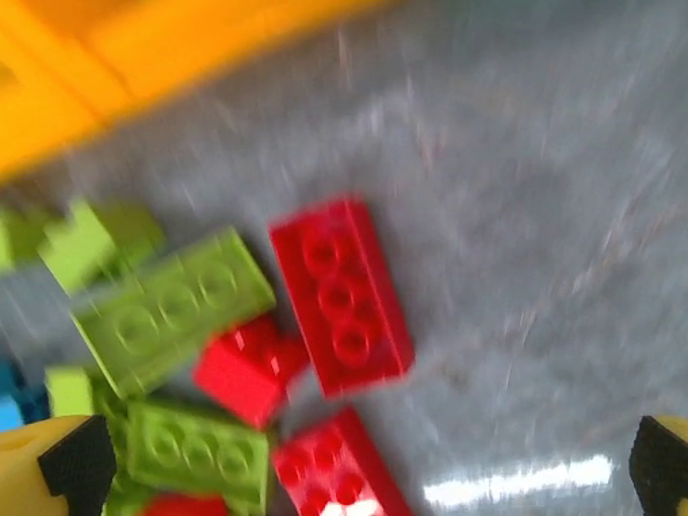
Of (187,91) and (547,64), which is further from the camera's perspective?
(187,91)

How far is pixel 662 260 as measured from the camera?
16.8 cm

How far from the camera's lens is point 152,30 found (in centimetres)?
16.9

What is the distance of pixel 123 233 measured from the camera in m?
0.206

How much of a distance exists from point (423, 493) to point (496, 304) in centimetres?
8.0

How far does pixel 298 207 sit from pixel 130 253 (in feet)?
0.226

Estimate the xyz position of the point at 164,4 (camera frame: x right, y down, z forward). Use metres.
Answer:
(-0.056, -0.079, 0.164)

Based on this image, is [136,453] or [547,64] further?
[136,453]

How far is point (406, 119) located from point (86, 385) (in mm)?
159

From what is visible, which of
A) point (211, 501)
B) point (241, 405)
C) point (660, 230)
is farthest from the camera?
point (211, 501)

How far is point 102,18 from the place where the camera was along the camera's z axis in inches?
7.52

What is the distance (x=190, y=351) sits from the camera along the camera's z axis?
0.195 meters

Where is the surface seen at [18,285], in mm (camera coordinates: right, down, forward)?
(-155, 13, 258)

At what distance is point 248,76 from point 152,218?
72 mm

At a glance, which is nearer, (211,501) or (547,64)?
(547,64)

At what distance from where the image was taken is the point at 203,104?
8.49 inches

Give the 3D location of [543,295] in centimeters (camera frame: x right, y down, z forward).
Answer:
(7.0, 1.3, 18.2)

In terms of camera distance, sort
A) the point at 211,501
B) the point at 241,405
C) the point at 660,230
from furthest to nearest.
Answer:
the point at 211,501
the point at 241,405
the point at 660,230

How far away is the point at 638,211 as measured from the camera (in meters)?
0.169

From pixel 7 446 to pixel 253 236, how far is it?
0.140m

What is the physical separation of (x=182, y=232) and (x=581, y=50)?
0.550 feet

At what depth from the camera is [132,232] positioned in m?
0.210

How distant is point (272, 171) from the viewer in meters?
0.209
